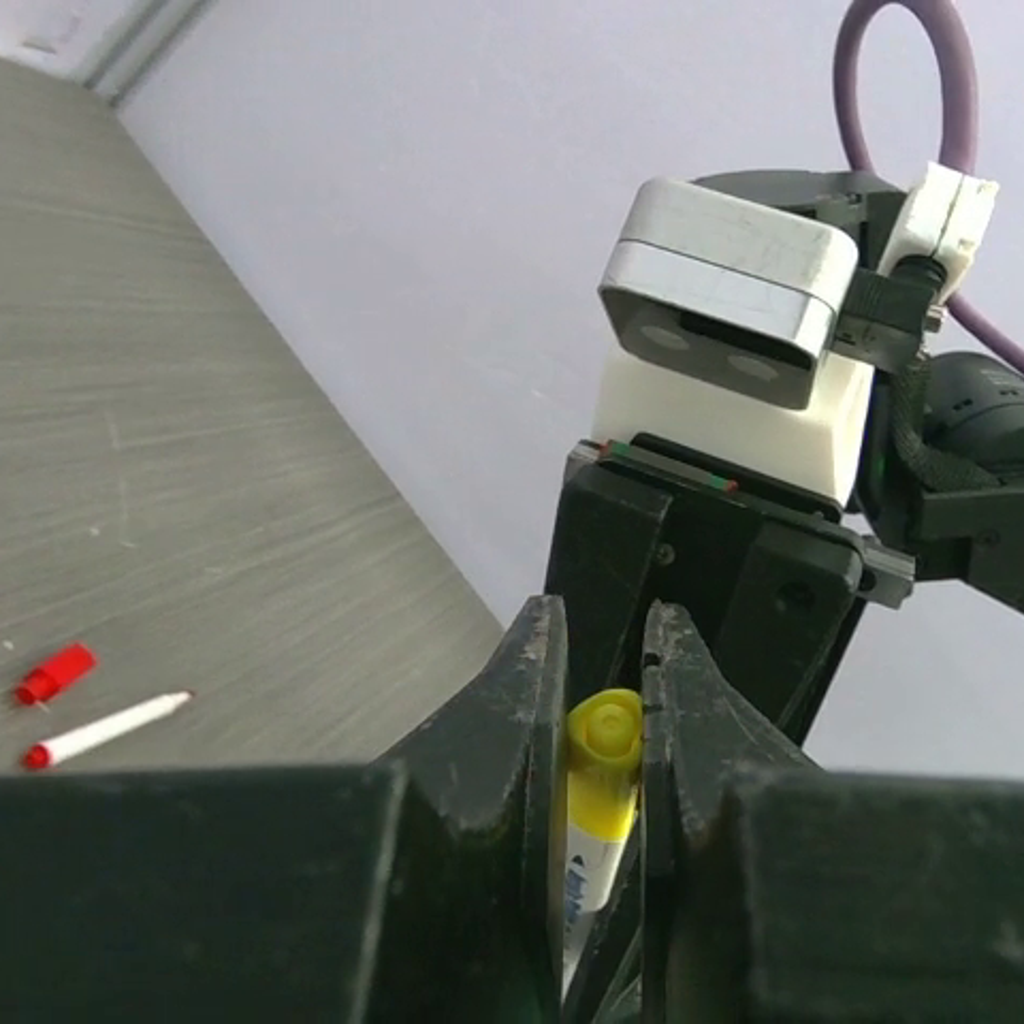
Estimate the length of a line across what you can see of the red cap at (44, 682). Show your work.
Real span ≈ 3.3 cm
Endpoints: (20, 701), (88, 649)
Span in pixels = √((88 - 20)² + (701 - 649)²) = 86 px
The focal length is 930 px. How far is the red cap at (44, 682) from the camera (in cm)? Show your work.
Distance = focal length · real span / span in pixels = 930 · 3.3 / 86 = 35.7 cm
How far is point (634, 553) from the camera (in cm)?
18.8
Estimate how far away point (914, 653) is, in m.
0.688
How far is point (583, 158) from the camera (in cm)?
68.2
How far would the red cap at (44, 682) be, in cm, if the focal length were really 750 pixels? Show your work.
Distance = focal length · real span / span in pixels = 750 · 3.3 / 86 = 28.8 cm
